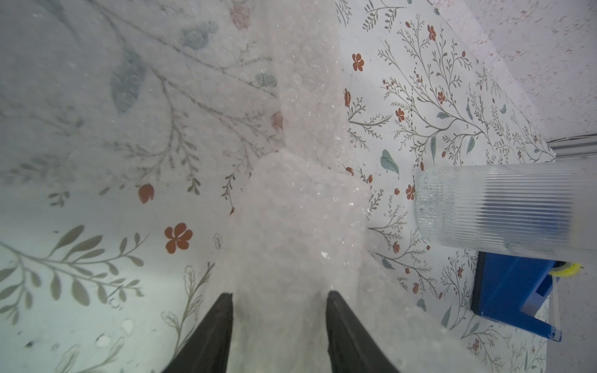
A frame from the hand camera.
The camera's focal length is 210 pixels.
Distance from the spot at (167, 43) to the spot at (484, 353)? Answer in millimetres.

Approx. 463 mm

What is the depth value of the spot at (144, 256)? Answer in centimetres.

Approx. 11.8 cm

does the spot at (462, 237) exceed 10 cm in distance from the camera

Yes

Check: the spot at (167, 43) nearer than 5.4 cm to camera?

No

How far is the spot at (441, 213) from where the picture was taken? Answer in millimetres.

Approx. 213 mm

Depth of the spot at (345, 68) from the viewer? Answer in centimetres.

Approx. 18.5 cm

